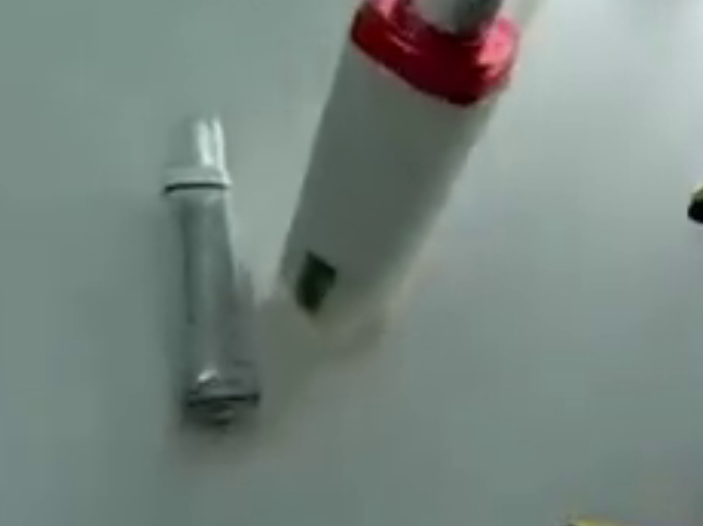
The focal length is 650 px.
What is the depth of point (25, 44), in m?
0.32
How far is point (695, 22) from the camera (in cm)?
53.0
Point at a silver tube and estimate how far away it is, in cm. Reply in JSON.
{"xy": [218, 304], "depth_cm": 20.7}
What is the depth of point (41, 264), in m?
0.24
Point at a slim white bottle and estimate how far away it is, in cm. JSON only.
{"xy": [426, 62], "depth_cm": 14.3}
